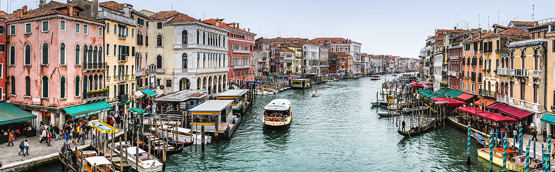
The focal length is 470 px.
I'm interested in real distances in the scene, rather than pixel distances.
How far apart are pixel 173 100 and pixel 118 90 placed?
4.26m

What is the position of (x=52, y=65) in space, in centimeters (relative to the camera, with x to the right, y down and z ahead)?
(-1384, -126, 2927)

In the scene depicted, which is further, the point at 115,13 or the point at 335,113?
the point at 335,113

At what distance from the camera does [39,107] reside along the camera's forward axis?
29294 mm

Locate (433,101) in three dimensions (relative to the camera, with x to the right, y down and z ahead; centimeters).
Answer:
(1557, 153, 4630)

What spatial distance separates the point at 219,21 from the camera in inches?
2537

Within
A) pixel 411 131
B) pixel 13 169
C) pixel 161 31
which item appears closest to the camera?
pixel 13 169

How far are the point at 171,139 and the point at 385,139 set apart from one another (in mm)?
14894

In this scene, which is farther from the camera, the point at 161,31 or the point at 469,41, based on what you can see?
the point at 161,31

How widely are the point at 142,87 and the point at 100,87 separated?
30.8ft

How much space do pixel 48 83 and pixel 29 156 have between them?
7.66 metres

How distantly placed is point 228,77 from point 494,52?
3535cm

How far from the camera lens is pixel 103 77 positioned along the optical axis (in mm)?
33293

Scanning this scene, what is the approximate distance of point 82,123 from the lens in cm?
2913

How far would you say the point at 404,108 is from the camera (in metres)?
48.4

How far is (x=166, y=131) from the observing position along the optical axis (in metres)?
30.4

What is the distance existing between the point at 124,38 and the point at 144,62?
5625 millimetres

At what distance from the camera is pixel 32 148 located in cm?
2468

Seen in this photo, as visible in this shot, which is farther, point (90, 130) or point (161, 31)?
point (161, 31)

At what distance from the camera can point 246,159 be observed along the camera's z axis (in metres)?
26.5

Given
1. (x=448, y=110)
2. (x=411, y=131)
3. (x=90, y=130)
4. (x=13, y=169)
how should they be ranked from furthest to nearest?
1. (x=448, y=110)
2. (x=411, y=131)
3. (x=90, y=130)
4. (x=13, y=169)

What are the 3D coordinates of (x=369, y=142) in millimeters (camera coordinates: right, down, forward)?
(6324, 3897, 32173)

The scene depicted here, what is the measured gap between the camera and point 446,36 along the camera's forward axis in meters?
54.1
